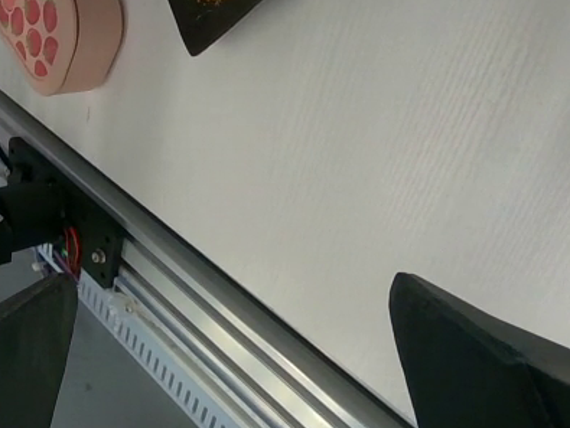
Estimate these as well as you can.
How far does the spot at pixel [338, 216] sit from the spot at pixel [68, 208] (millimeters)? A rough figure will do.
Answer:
302
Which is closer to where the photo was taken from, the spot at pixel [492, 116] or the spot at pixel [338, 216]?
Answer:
spot at pixel [492, 116]
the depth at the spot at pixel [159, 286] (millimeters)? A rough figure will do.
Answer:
470
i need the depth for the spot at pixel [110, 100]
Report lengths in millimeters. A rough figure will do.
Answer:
461
